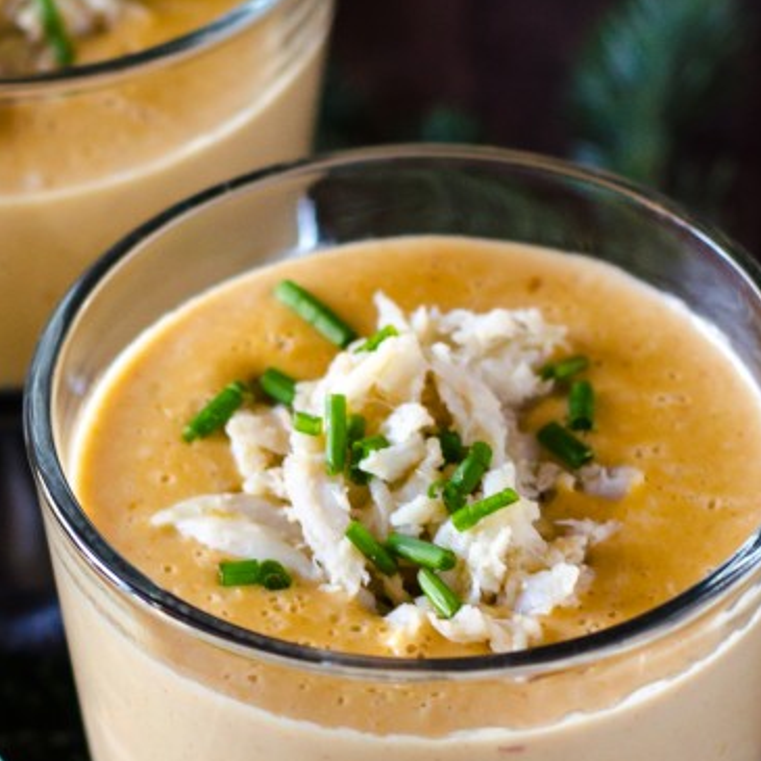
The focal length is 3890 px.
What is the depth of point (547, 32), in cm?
67.7
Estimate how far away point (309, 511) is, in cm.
44.5
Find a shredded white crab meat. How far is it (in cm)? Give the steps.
Location: (403, 478)
Opposite edges: (155, 516), (634, 478)
Size in the image = sqrt((634 - 155)^2 + (516 - 478)^2) = 481 px
Physical size ≈ 5.5 cm
Depth = focal length * physical size / size in the image = 3890 * 5.5 / 481 = 44.5 cm
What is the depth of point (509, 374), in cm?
46.2
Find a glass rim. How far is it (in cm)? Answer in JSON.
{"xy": [472, 664], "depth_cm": 41.9}
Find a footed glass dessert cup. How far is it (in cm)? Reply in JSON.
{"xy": [411, 747], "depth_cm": 42.7}
